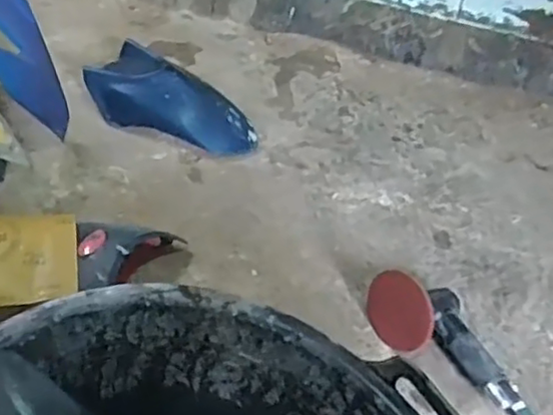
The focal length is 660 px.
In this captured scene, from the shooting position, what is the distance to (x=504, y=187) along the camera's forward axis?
110.7 centimetres

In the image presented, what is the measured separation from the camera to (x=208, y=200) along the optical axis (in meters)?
1.002

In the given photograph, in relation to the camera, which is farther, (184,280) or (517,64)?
(517,64)

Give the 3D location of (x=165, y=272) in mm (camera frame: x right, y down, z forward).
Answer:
(-151, 87, 885)

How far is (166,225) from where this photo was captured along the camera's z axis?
93.9 cm

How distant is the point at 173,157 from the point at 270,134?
0.592 ft

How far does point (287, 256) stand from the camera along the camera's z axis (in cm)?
94.9

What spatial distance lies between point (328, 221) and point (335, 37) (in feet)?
1.683

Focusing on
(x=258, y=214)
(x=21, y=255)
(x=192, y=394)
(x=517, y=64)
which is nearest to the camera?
(x=192, y=394)

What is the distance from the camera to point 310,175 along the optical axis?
108.3 centimetres

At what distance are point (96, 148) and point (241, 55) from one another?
391 mm

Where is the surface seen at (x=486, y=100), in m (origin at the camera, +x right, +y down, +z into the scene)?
(0.370, -0.197, 1.278)

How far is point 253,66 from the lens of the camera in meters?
1.269

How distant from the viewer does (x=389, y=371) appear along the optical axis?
1.854 ft

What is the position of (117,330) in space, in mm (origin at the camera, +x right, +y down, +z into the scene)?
(-146, 113, 596)

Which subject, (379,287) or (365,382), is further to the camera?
(379,287)

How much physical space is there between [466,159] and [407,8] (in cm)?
34.6

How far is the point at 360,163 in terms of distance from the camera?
1119 millimetres

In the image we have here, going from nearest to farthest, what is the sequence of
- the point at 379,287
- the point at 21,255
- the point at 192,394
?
the point at 192,394 < the point at 21,255 < the point at 379,287

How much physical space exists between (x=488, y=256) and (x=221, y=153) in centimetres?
41.6

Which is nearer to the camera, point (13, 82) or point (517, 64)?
point (13, 82)

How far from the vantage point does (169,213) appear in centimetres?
96.2

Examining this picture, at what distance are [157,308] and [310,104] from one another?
714 mm
